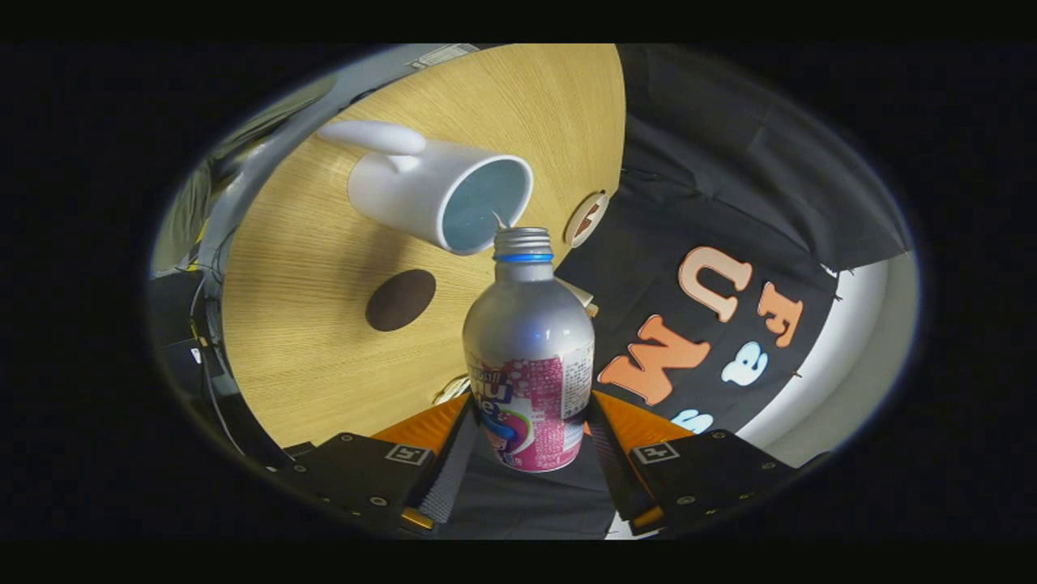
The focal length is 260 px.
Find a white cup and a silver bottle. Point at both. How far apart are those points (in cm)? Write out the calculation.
White cup: pixel (441, 191), depth ~ 12.3 cm
Silver bottle: pixel (528, 357), depth ~ 10.7 cm
Offset in the image plane ~ 10.3 cm
Depth offset = 12.3 - 10.7 = 1.6 cm
Straight-line distance = sqrt(offset in the image plane**2 + depth offset**2) = sqrt(10.3**2 + 1.6**2) = 10.4 cm
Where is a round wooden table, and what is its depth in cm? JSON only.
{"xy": [316, 357], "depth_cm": 18.7}
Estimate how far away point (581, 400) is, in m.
0.124
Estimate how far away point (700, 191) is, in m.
0.744
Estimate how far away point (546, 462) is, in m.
0.124
